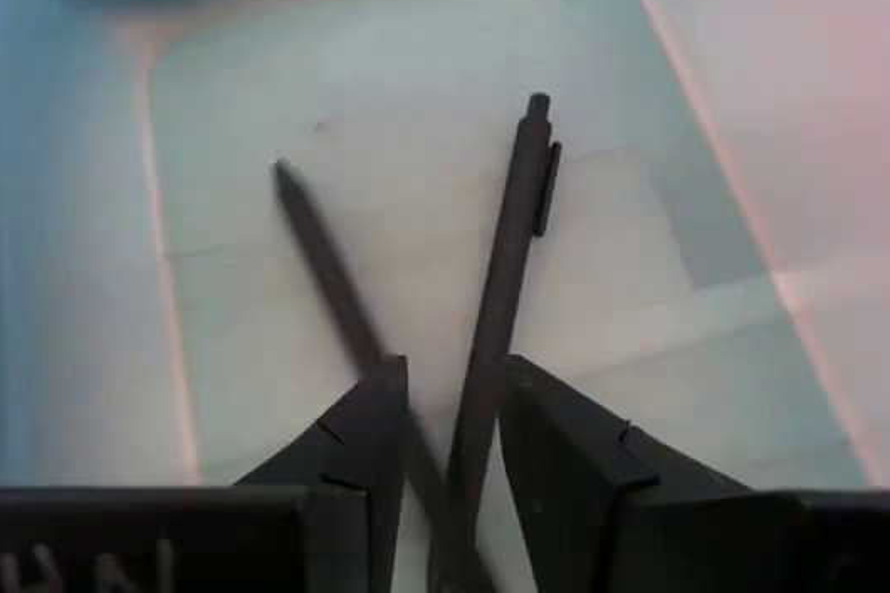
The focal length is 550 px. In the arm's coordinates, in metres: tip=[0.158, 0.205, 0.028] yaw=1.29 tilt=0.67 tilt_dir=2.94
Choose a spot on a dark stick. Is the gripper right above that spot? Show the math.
Dark stick: pixel (366, 351)
Spot straight below the gripper: (450, 412)
Gap right in the image ~ -0.022 m
Gap up in the image ~ 0.016 m
Image right, in the arm's axes = (cos(yaw), sin(yaw)) = (cos(1.29), sin(1.29)) = (0.277, 0.961)
Image up, in the arm's axes = (-sin(yaw), cos(yaw)) = (-0.961, 0.277)
Move = gap right * image right + gap up * image up = -0.022 * (0.277, 0.961) + 0.016 * (-0.961, 0.277) = (-0.021, -0.017) m
Target = tip + move = (0.158, 0.205) + (-0.021, -0.017) = (0.137, 0.188) m
Distance to move = sqrt((-0.021)**2 + (-0.017)**2) = 0.027 m
Lined up (within 0.02 m)? 0.027 >= 0.02, so no
